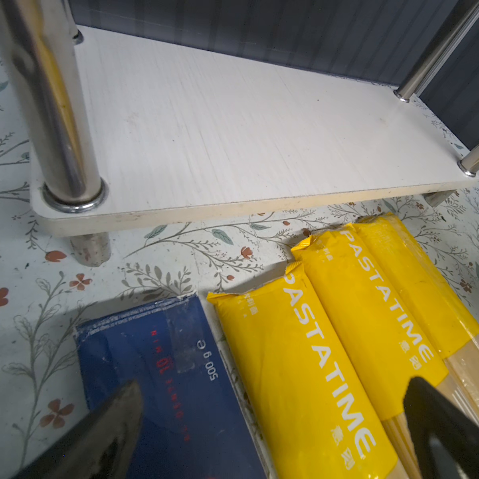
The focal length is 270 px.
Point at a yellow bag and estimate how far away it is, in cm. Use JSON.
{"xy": [317, 416], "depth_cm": 17.4}
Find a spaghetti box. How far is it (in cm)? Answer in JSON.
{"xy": [151, 343], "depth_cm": 15.3}
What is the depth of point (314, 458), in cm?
16.2
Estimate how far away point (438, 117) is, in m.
0.74
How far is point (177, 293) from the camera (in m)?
0.21
